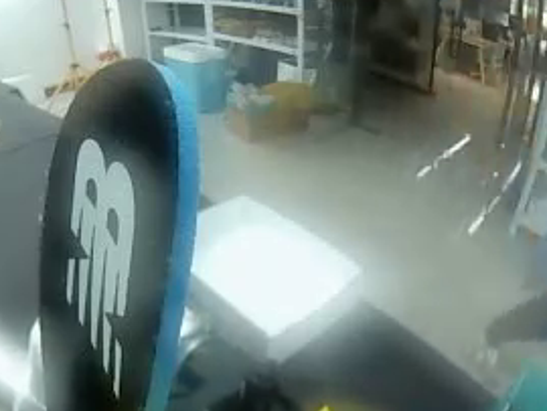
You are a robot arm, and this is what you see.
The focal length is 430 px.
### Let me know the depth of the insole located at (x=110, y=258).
Around 0.12 m

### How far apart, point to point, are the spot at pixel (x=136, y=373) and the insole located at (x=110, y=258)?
Around 0.04 m

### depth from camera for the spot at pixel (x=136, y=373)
Around 0.09 m

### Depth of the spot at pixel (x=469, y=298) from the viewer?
Around 2.15 m

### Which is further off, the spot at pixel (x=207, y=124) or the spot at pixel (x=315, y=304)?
The spot at pixel (x=207, y=124)

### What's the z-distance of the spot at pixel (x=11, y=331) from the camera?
Around 0.74 m

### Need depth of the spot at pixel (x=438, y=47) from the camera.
Around 5.31 m

